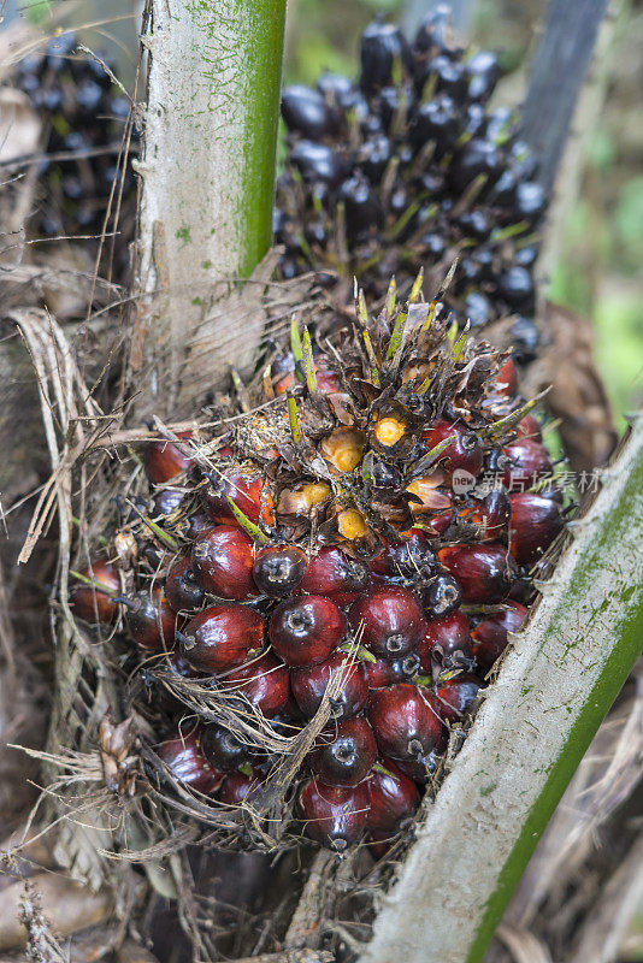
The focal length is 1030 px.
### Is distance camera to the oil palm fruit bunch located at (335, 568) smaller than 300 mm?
No

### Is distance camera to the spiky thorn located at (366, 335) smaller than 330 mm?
No

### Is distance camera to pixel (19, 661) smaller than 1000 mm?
Yes

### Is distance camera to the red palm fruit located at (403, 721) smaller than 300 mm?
No

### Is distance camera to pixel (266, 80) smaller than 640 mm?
Yes

